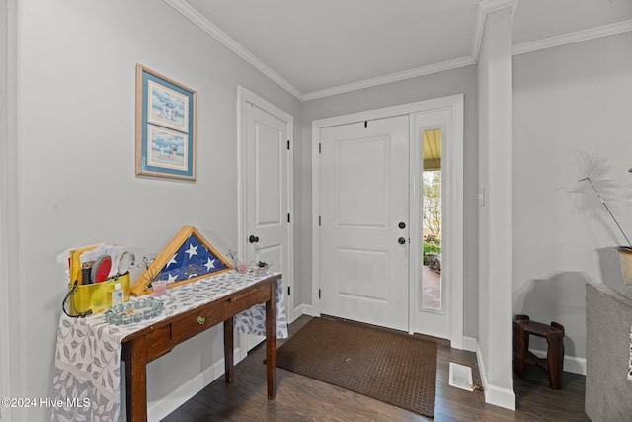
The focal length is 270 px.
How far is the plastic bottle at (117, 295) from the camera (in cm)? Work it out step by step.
Opposite edges: (117, 282), (117, 305)
True size ≈ 10.2 cm
Size in pixels = 305 - 282 = 23 px
Depth = focal length * true size / size in pixels = 270 * 10.2 / 23 = 119.7 cm
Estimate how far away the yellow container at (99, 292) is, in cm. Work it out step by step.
Opposite edges: (67, 304), (130, 289)
True size ≈ 28.0 cm
Size in pixels = sqrt((130 - 67)^2 + (304 - 289)^2) = 65 px
Depth = focal length * true size / size in pixels = 270 * 28.0 / 65 = 116.3 cm
